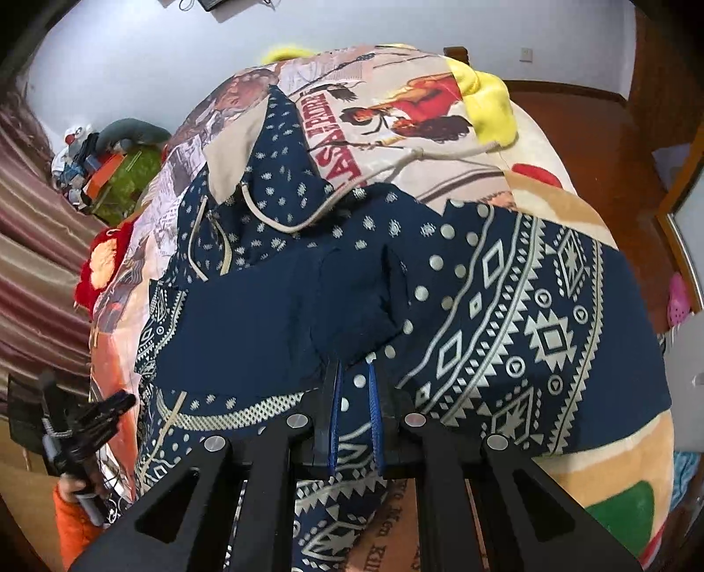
If you measured straight from the spot at pixel <313, 440> to the spot at pixel <476, 211> with a ruler, what would you get? (in cm) Answer: About 14.2 cm
Assess if the spot at pixel <270, 241> is at a larger distance from the camera than the spot at pixel <307, 224>. True or false? Answer: True
distance camera the spot at pixel <285, 212>
(in cm) Answer: About 24.9 cm
Of the spot at pixel <383, 397> and the spot at pixel <345, 349>, which is a longer way from the camera? Answer: The spot at pixel <345, 349>
Checking: how far is the spot at pixel <383, 397> from the spot at pixel <307, 224>? (in cm) Answer: About 16.5 cm
If you measured from the camera, would the spot at pixel <313, 440> or the spot at pixel <476, 211> be closer? Answer: The spot at pixel <313, 440>
How far does the spot at pixel <270, 241> sit from the spot at pixel <285, 212>? (in cm) Answer: About 3.3 cm
